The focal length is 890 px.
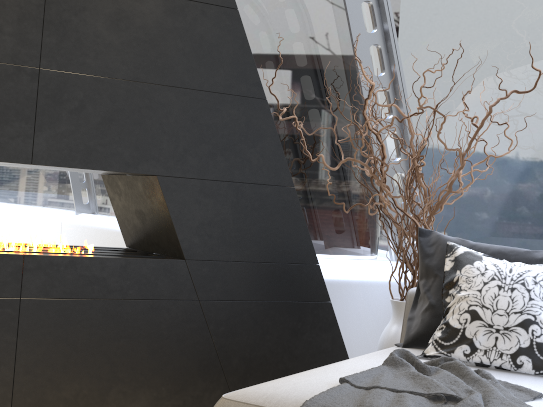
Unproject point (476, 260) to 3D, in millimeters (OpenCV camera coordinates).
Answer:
(895, 247, 3971)

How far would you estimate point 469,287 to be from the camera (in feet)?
12.7

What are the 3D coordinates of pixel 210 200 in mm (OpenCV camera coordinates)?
(-303, -15, 4392)

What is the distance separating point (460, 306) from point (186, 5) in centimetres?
190

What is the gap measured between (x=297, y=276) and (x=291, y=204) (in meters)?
0.38

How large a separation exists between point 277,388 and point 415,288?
1767mm

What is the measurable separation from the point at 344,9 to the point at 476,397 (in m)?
3.67

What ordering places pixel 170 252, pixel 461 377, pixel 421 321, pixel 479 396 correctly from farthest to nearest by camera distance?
pixel 170 252, pixel 421 321, pixel 461 377, pixel 479 396

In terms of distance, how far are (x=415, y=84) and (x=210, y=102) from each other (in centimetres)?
213

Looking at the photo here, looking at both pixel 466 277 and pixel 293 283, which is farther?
pixel 293 283

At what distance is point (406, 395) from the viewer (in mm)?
2883

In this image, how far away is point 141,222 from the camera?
15.1ft

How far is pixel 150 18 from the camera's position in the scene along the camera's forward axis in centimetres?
418

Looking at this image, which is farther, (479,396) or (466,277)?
(466,277)

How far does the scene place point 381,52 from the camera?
239 inches

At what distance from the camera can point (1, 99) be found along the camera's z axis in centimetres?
382

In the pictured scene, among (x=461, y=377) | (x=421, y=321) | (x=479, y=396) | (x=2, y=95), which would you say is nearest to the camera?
(x=479, y=396)

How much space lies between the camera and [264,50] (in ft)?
18.4

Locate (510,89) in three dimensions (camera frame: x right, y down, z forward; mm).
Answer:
(1498, -719, 5648)

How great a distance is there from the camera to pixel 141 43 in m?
4.16

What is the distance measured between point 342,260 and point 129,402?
2.13m

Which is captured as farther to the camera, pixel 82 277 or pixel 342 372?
pixel 82 277

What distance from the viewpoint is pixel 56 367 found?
4.01 meters
